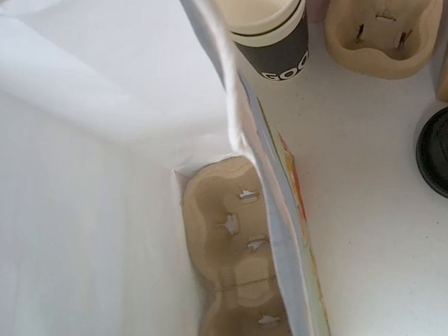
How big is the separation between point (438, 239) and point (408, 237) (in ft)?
0.09

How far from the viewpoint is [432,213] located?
0.30 m

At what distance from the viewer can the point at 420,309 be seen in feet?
0.94

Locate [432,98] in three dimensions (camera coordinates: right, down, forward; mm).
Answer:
(214, -68, 319)

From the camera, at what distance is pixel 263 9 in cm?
26.6

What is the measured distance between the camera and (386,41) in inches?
12.98

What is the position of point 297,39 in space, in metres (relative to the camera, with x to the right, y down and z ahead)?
(0.068, -0.110, 0.310)

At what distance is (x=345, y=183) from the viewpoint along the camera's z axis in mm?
336

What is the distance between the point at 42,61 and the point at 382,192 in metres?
0.28

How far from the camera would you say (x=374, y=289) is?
306mm

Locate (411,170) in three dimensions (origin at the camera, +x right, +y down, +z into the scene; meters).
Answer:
(0.186, 0.003, 0.314)

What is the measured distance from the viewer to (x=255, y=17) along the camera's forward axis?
26.6cm

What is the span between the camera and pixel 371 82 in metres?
0.34

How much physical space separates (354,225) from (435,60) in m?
0.18

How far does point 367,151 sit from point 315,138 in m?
0.06

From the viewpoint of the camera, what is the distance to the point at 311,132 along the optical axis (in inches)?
14.14

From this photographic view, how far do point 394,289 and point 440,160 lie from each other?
0.398 ft

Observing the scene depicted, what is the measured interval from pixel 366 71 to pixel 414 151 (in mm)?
90
